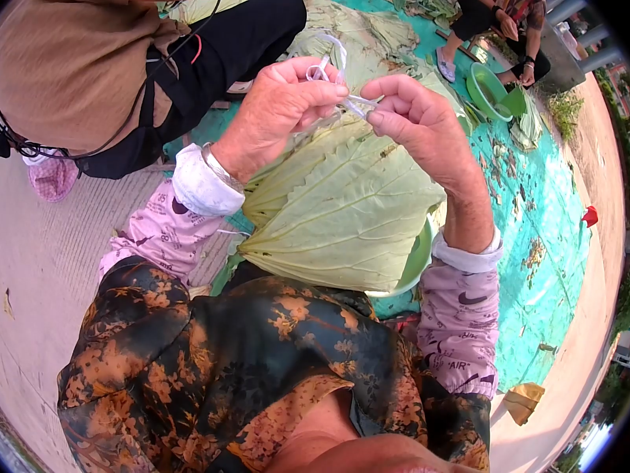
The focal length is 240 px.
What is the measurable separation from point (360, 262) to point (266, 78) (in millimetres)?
297

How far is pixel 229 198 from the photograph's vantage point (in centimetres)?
21.4

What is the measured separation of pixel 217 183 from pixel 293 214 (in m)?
0.14

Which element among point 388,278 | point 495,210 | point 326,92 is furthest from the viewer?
point 495,210

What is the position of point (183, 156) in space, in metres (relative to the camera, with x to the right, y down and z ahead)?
(-0.121, -0.075, 0.193)

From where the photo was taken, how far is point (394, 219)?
1.132ft

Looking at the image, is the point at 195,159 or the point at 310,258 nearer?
the point at 195,159

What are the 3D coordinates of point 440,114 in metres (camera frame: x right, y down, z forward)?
(0.103, -0.097, 0.157)

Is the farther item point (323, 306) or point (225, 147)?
point (323, 306)

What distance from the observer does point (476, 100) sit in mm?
877

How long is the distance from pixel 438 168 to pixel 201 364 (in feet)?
0.81

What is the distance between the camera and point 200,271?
0.72 m

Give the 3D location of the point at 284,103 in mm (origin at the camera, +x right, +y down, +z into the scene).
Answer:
(-21, -102, 165)

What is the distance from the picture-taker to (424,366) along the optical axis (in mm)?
228

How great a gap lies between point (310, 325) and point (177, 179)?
199 millimetres

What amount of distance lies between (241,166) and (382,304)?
72.9cm

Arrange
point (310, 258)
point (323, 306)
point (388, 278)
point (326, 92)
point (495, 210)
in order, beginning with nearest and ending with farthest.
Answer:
point (326, 92)
point (323, 306)
point (310, 258)
point (388, 278)
point (495, 210)

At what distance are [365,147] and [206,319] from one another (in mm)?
283

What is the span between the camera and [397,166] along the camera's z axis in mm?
311

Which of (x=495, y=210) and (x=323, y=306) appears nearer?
(x=323, y=306)

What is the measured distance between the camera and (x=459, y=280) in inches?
8.97

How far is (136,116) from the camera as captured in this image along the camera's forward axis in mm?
272

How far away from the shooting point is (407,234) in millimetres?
390
